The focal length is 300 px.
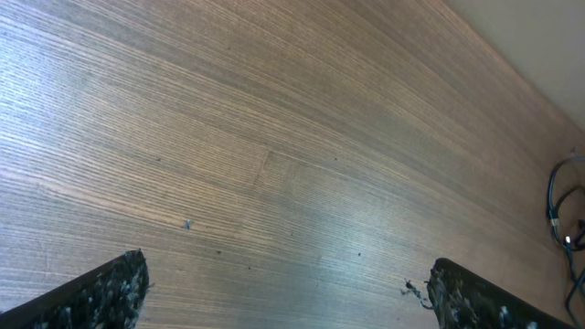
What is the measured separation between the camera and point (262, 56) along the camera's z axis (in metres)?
0.29

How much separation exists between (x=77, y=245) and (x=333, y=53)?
30.3cm

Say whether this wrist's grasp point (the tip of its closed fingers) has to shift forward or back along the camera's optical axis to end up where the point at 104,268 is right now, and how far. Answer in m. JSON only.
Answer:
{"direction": "back", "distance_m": 0.018}

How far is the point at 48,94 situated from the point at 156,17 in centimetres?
10.4

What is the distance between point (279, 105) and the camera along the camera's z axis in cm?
30.5

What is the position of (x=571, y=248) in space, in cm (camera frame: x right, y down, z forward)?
(57.1, 16.9, 60.1)

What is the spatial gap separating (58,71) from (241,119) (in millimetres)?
147

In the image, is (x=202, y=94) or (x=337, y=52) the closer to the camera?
(x=202, y=94)

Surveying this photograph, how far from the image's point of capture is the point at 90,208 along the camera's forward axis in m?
0.24

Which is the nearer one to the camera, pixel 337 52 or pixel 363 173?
pixel 337 52

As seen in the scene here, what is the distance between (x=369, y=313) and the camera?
375 millimetres

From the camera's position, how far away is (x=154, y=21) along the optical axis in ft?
0.82

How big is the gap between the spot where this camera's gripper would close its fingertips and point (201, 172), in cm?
20.0

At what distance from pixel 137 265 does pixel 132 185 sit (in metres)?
0.18

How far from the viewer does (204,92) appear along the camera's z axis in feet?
0.89

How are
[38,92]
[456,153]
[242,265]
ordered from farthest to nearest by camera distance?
[456,153], [242,265], [38,92]

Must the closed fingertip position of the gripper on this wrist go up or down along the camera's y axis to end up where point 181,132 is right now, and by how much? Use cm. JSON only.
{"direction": "up", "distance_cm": 6.3}

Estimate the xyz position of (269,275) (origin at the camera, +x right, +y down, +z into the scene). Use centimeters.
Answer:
(-2.5, 11.6, 31.1)

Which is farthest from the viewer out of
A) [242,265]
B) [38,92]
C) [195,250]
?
[242,265]

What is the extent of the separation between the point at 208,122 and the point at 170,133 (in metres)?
0.04

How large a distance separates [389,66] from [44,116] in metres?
0.35

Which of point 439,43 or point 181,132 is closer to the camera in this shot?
point 181,132

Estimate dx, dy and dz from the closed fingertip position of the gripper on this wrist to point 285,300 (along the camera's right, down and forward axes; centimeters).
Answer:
(-0.7, 11.3, 22.6)

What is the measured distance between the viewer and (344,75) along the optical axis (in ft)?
1.11

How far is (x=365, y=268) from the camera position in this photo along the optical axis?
367 mm

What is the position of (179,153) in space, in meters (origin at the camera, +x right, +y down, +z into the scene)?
(-0.102, -0.010, 0.266)

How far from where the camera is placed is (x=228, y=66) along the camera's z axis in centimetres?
28.0
